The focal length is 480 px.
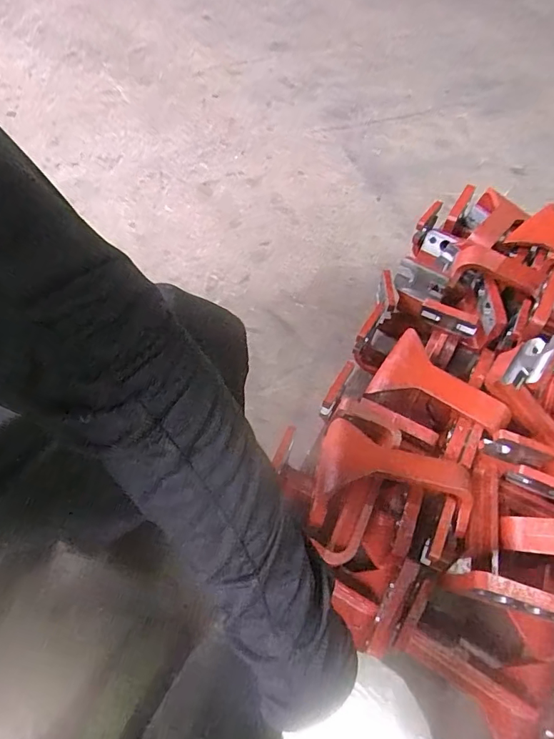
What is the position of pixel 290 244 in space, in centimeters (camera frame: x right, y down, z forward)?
(2.8, -26.0, 100.2)

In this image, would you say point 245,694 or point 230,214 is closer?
point 245,694

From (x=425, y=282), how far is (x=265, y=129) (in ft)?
2.708

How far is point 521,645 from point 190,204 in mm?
938

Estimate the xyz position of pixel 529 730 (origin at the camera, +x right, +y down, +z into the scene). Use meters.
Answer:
(0.239, 0.341, 0.455)

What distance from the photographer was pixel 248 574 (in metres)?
0.248

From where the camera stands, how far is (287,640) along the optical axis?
257 millimetres

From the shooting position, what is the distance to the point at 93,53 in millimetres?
1397

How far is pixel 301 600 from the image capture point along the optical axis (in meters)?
0.270

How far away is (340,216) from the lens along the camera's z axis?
1039 mm

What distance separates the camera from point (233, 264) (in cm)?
95.6

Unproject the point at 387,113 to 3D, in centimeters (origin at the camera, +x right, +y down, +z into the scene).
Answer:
(28.6, -66.2, 125.3)

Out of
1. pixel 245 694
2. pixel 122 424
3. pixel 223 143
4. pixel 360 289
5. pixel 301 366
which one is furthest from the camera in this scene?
pixel 223 143

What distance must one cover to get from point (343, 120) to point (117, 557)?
1208mm

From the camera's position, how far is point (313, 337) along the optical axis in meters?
0.870

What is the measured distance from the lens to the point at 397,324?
72.1 cm

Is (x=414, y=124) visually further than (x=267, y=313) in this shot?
Yes

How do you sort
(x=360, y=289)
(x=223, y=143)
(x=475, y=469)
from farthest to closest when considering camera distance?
(x=223, y=143)
(x=360, y=289)
(x=475, y=469)

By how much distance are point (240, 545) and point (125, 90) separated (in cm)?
137.1

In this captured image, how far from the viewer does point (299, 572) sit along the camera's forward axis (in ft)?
0.894

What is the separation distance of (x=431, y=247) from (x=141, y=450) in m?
0.680

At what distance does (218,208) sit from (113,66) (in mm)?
653

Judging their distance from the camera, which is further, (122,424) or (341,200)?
(341,200)
